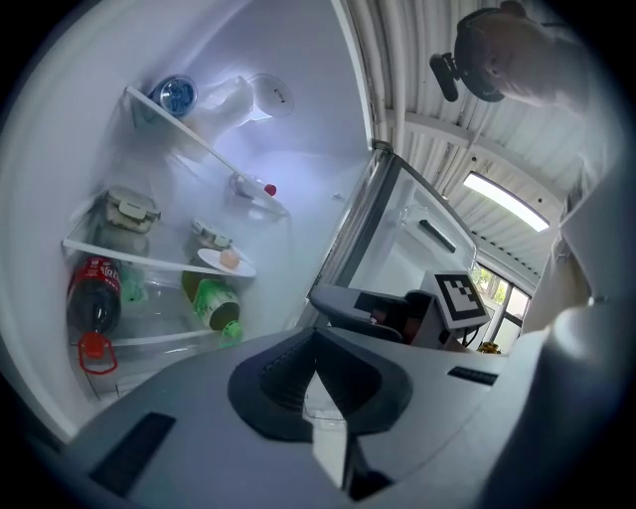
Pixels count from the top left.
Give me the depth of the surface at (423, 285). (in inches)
5.2in.
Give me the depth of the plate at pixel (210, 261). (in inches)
11.2in.
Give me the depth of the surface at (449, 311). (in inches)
3.9in.
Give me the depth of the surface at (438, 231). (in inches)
11.1in.
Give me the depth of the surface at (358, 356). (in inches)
2.6in.
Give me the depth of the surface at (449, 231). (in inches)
14.5in.
